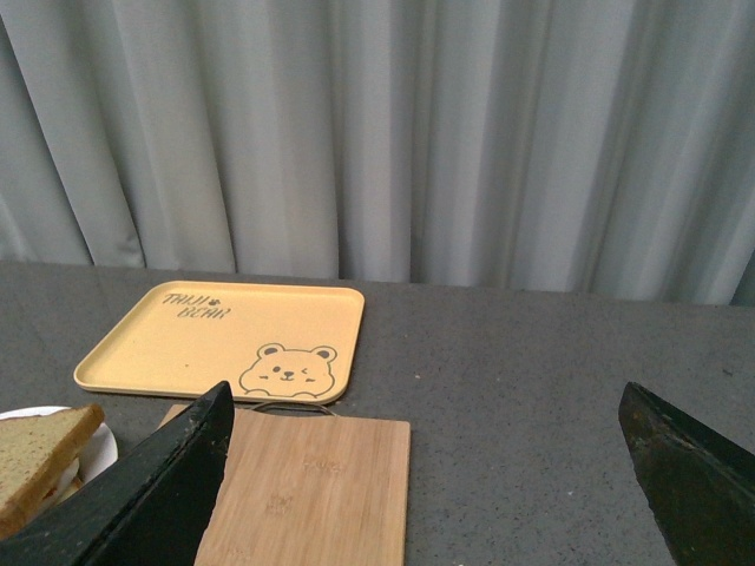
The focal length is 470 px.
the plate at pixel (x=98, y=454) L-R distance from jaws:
left by 25.5 centimetres
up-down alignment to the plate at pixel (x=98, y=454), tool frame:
down by 26.2 centimetres
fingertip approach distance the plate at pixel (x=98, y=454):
20.5 centimetres
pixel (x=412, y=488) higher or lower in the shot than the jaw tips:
lower
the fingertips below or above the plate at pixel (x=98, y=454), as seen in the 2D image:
above
